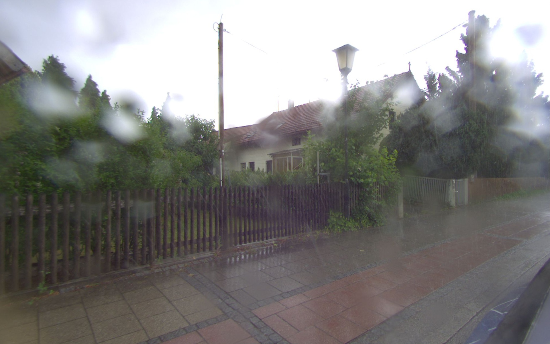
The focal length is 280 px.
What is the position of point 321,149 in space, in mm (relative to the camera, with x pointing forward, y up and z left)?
(7275, 469, -1293)

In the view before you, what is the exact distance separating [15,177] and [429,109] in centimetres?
1277

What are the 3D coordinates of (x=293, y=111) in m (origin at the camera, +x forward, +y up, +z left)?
(24.35, 4.71, -1.90)

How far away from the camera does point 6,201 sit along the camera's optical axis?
10.1ft

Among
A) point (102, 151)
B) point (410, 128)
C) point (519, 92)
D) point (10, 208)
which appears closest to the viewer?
point (10, 208)

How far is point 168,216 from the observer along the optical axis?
7.82 meters

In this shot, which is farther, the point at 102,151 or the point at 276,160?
the point at 276,160

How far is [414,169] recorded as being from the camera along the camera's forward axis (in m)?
13.0

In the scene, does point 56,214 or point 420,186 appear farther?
point 420,186

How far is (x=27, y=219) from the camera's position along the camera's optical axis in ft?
10.1

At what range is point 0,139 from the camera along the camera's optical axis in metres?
3.02

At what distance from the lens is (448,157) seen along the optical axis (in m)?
11.4

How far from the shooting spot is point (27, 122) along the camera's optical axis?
326cm

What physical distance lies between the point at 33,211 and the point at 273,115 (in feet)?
81.8

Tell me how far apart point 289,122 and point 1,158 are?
19.3 metres

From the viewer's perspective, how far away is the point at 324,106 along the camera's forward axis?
794 cm

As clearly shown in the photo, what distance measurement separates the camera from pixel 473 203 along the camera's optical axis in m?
11.4

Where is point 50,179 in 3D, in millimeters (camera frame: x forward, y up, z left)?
(3364, -116, 2613)

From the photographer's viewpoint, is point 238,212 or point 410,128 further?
point 410,128

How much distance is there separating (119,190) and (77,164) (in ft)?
1.87

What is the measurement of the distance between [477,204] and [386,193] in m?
6.23

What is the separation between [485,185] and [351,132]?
30.7ft

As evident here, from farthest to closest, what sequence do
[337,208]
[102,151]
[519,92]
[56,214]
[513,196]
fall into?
[519,92], [513,196], [337,208], [102,151], [56,214]
